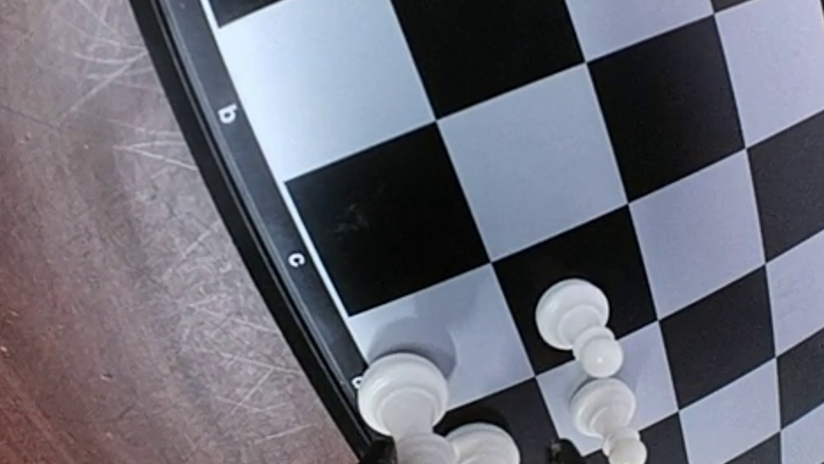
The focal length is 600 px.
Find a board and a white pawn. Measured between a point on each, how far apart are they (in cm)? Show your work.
Board: at (689, 65), depth ≈ 11.9 cm
White pawn: at (571, 313), depth ≈ 11.9 cm
Difference in the image plane ≈ 5.7 cm
Depth difference = 11.9 - 11.9 = 0.0 cm
Straight-line distance = sqrt(difference in the image plane^2 + depth difference^2) = sqrt(5.7^2 + 0.0^2) = 5.7 cm
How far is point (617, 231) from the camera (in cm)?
12.4
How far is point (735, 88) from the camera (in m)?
0.122
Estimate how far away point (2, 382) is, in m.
0.125
